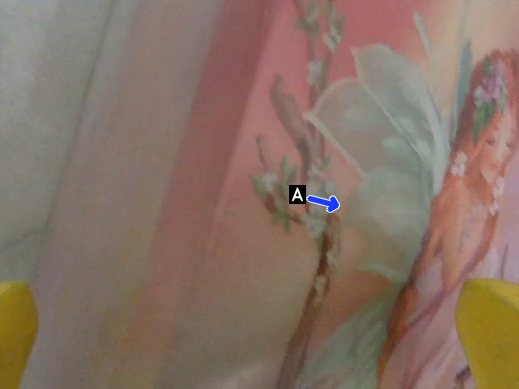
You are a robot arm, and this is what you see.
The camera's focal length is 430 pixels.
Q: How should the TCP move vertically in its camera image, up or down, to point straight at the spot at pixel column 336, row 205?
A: up
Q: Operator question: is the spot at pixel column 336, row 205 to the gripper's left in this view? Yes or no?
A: no
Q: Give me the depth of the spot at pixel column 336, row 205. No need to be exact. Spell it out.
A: eight centimetres
